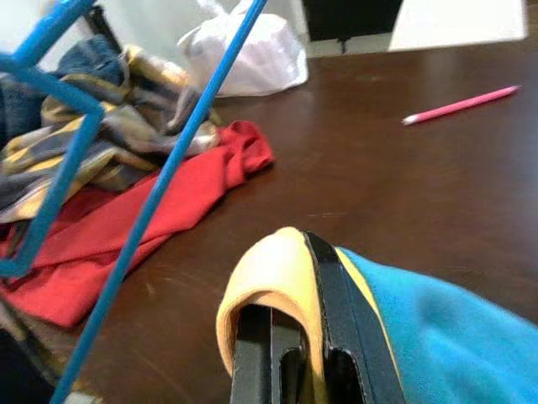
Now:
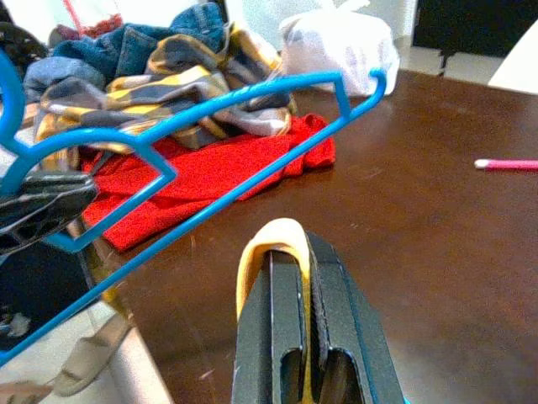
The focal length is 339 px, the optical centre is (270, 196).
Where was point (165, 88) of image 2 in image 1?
[69, 135]
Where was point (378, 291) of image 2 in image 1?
hidden
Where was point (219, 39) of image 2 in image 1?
[117, 72]
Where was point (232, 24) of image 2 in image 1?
[127, 53]
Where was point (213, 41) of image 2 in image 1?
[111, 74]
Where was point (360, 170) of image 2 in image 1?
[300, 160]
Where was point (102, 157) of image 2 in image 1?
[17, 231]
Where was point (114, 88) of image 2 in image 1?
[11, 151]
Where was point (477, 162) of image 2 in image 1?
[405, 120]
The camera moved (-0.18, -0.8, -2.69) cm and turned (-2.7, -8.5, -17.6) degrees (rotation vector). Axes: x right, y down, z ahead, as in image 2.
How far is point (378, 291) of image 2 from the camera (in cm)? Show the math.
Same point in image 1: hidden, so can't triangulate
Depth ~ 29.4 cm
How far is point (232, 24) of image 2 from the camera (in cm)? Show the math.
Same point in image 1: (127, 53)
Lens distortion: small
With the camera's turn undone = (127, 53) rotated by (2.7, 8.5, 17.6) degrees = (230, 11)
Shift in y = 11 - 24 = -13 px
Pixels from centre = 11 - 196 = -185 px
Depth = (focal length * move down - pixels from centre * move ahead) / shift = (339 * (-0.8) - (-185) * (-2.69)) / (-13) = (-271.2 - 497.65) / (-13) = -768.85 / (-13) = 59.1 cm
